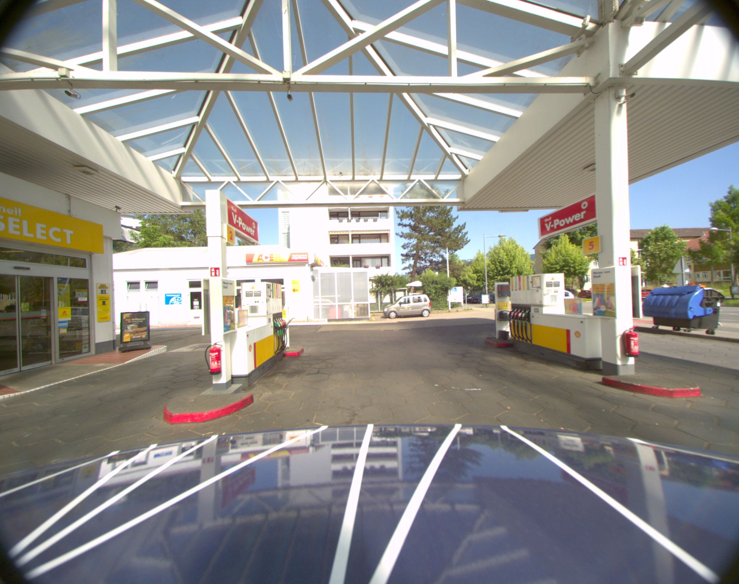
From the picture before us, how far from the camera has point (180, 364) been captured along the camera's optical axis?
719cm

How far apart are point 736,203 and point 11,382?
65.9m

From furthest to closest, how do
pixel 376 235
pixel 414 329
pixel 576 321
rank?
pixel 376 235
pixel 414 329
pixel 576 321

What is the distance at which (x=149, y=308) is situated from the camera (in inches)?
620

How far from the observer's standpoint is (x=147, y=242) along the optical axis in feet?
92.0

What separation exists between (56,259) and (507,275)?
1329 inches

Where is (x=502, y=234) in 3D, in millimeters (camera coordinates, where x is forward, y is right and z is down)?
(32266, 16321, -7513)

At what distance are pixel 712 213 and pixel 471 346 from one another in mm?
55248

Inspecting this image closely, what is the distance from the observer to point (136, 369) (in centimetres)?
683

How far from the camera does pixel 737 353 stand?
634 cm

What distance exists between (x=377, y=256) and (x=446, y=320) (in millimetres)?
14956

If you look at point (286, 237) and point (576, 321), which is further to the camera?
point (286, 237)

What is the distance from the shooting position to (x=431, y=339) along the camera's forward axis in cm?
1007

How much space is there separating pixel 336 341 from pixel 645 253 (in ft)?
215

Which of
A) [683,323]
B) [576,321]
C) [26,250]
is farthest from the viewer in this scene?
[683,323]

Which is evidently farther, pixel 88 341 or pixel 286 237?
pixel 286 237

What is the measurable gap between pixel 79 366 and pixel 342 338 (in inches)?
300

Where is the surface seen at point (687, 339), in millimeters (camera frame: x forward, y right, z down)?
(7778, 9480, 1345)

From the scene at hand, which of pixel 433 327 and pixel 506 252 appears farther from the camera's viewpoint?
pixel 506 252

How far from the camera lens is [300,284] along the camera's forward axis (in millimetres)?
16123

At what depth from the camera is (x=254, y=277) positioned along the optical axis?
1602cm

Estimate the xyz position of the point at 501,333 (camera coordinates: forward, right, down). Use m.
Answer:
(7.93, 4.00, 1.17)

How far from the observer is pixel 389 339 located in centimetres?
1049
